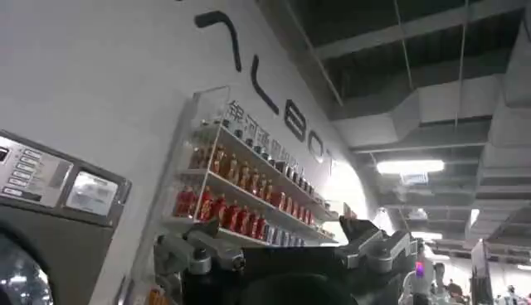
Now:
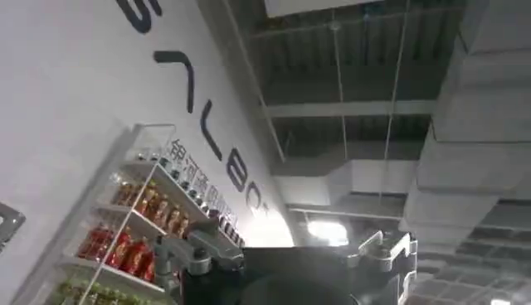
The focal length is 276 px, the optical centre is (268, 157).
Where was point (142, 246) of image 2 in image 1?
[223, 202]
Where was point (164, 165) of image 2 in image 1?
[227, 126]
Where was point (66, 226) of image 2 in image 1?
[159, 192]
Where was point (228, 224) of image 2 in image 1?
[295, 173]
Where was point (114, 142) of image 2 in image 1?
[179, 113]
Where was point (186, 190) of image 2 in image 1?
[251, 146]
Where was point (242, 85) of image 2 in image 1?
[286, 32]
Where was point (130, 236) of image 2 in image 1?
[211, 194]
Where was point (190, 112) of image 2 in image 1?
[239, 71]
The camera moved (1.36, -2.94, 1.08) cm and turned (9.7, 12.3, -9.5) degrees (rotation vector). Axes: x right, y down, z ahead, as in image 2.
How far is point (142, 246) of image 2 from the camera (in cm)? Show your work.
Same point in image 1: (223, 202)
Lens distortion: small
Without the rotation = (223, 202) rotated by (-9.7, -12.3, 9.5) degrees = (144, 242)
Parallax in y = 242 − 246 = -4 px, too small to triangulate
Depth by eye ≈ 178.6 cm
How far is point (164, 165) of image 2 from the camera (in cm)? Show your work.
Same point in image 1: (227, 126)
Lens distortion: small
Without the rotation = (227, 126) rotated by (-9.7, -12.3, 9.5) degrees = (166, 161)
Parallax in y = 161 − 165 = -4 px, too small to triangulate
Depth by eye ≈ 187.6 cm
